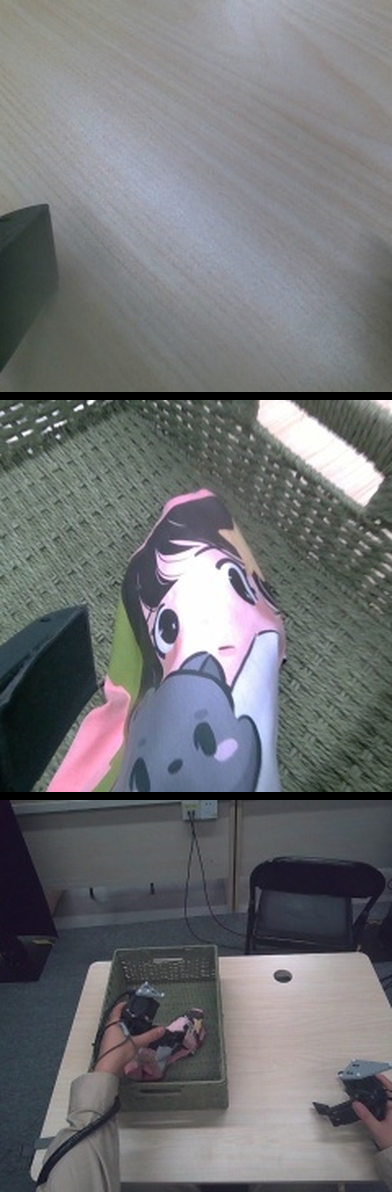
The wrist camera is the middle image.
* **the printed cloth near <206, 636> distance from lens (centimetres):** 13.1
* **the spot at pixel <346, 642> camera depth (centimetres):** 21.4
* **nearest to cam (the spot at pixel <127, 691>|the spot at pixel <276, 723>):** spot at pixel <276, 723>
